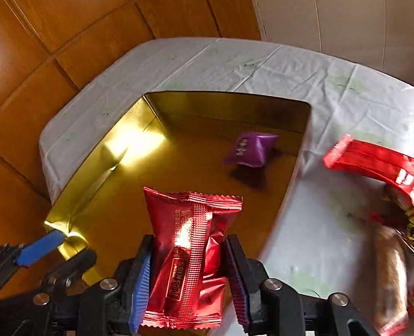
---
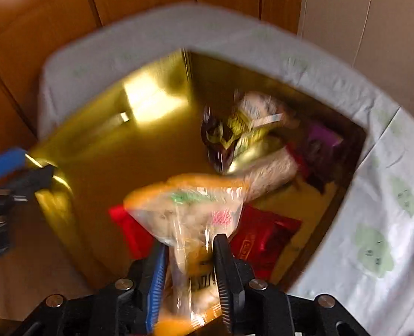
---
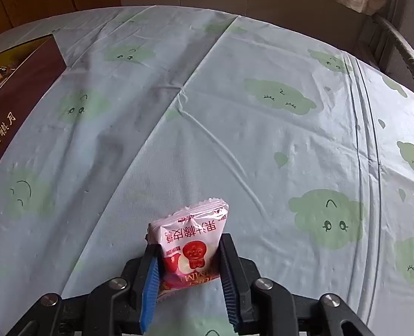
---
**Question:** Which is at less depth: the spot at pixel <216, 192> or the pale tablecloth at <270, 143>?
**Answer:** spot at pixel <216, 192>

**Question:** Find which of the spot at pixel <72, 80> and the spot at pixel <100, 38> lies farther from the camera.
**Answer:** spot at pixel <100, 38>

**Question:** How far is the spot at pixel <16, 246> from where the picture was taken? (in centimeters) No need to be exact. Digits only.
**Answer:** 12

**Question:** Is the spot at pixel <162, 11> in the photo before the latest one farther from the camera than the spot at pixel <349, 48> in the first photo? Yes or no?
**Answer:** No

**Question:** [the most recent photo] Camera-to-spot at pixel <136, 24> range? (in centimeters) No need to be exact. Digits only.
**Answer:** 29

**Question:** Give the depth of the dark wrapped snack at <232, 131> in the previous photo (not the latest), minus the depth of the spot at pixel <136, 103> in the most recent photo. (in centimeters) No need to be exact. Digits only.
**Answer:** 3

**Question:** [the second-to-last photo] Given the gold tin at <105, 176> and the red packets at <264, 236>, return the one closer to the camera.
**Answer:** red packets

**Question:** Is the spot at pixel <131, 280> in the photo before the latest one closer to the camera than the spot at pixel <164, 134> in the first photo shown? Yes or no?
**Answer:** Yes

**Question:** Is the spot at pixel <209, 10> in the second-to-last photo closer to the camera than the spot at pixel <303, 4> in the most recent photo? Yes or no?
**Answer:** Yes

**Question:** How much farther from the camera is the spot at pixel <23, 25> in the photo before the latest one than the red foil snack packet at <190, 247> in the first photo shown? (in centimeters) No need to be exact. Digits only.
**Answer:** 32

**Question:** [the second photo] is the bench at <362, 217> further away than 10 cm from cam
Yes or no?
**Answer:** Yes

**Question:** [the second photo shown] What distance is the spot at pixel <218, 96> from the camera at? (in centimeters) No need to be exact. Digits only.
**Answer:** 31

